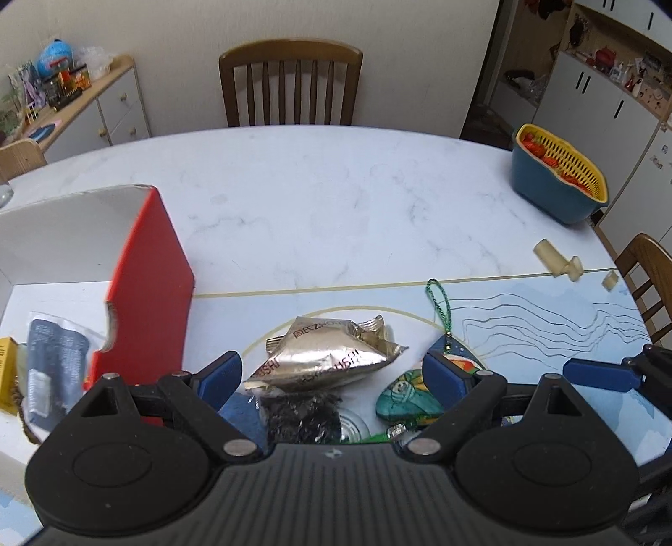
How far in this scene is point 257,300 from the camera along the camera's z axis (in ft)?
0.88

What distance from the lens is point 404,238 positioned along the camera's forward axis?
0.32 metres

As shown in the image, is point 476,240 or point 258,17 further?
point 258,17

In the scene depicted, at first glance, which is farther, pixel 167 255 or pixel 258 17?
pixel 258 17

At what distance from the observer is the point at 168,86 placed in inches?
33.22

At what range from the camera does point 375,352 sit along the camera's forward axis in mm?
177

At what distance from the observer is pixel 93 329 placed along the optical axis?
0.750 ft

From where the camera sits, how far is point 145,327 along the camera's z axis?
0.17 meters

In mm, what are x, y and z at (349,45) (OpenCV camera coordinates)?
(53, -744, 792)

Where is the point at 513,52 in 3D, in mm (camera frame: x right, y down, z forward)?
(1617, -2035, 1896)

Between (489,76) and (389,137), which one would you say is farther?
(489,76)

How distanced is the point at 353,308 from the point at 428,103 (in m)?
1.13

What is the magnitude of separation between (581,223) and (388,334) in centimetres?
40.8

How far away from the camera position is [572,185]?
304 millimetres

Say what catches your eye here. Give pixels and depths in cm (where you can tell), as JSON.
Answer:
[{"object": "counter", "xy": [319, 198], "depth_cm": 35.0}, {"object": "crinkled black packet", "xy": [302, 416], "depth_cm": 17.4}, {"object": "dark sachet", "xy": [54, 361]}, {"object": "gold foil packet", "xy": [325, 358], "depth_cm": 18.1}, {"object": "yellow carton", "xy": [6, 378]}, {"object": "red box", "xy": [148, 290], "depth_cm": 17.7}]

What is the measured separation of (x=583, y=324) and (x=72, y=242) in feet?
1.77

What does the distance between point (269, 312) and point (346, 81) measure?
3.016 ft

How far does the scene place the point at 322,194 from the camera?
35.4 cm
